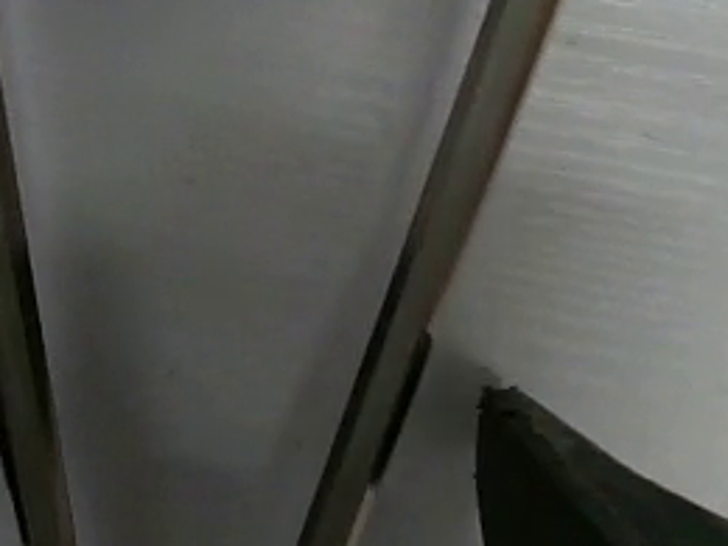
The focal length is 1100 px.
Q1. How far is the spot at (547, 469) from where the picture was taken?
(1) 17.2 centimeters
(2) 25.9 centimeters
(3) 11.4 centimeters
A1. 3

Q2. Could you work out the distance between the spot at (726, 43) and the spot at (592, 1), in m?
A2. 0.017 meters

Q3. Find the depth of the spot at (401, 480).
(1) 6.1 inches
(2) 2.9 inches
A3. 1

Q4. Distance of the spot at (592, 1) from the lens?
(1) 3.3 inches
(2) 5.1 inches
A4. 2

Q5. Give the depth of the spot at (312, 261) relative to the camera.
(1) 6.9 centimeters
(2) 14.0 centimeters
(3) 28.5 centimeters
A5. 2

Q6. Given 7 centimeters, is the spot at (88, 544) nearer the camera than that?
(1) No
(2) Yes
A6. 1

